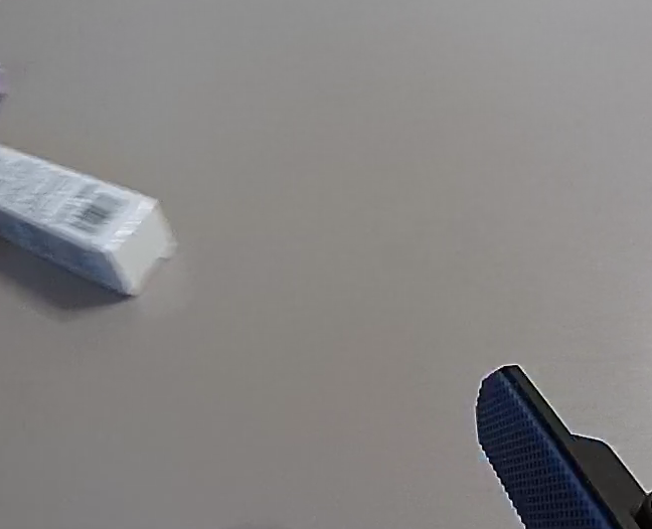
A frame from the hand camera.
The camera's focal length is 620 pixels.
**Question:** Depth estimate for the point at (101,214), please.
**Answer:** Roughly 8.1 in from the viewpoint.

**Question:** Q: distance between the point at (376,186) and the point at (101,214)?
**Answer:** Roughly 4.0 in.

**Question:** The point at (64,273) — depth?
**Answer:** The camera is 9.0 in from the point at (64,273).

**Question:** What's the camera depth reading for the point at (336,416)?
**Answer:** Somewhere near 7.3 in.

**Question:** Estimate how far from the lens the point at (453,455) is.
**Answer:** I'd say 6.8 in.

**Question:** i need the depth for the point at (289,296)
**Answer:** The depth is 8.3 in.

